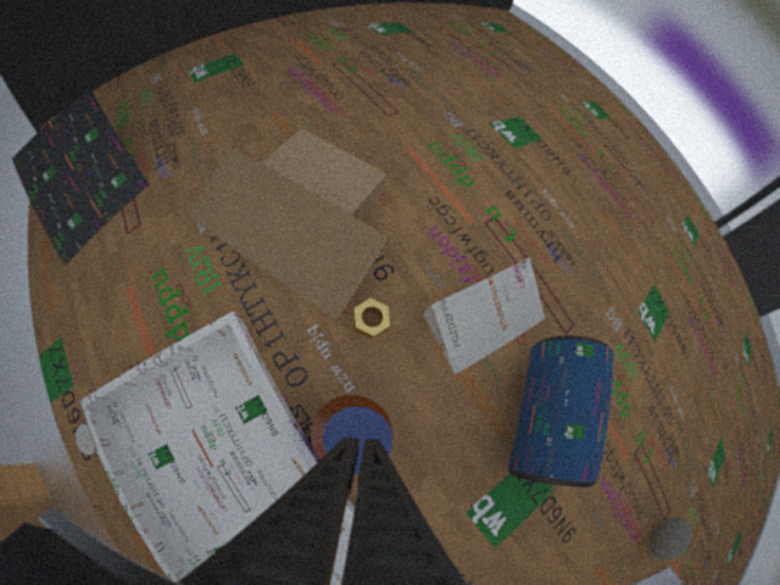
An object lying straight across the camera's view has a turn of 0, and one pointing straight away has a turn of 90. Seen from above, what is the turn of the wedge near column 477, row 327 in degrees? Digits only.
27
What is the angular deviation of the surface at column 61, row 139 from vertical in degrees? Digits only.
63
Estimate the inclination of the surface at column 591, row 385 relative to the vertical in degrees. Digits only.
77
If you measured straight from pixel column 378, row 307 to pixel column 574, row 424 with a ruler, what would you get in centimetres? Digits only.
16.8
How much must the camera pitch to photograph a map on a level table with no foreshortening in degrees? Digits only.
23
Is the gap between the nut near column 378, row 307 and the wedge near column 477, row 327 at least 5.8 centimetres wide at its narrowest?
No
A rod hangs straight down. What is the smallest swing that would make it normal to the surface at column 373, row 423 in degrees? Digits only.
0
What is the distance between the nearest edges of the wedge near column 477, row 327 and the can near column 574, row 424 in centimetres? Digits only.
2.1
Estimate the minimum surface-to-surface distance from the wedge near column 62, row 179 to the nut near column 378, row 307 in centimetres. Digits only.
25.3
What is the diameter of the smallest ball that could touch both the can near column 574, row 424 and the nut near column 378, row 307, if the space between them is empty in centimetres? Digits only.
11.7
